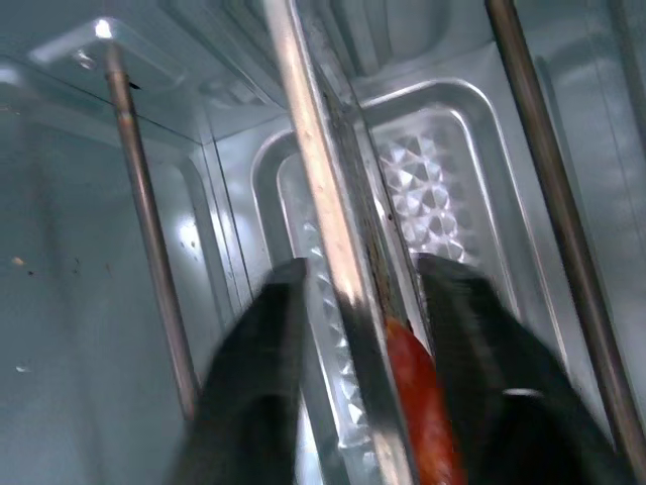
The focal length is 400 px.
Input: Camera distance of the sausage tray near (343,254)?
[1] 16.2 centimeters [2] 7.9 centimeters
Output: 2
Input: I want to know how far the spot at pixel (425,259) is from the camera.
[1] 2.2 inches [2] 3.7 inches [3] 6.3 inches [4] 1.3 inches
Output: 2
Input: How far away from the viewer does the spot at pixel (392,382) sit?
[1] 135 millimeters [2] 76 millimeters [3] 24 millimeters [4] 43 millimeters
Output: 2
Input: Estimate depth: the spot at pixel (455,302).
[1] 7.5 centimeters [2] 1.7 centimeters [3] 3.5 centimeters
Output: 1
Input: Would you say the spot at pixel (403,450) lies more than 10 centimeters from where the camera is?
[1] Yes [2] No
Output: 2
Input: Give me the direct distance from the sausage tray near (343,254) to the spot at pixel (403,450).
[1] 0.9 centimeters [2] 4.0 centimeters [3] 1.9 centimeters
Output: 2
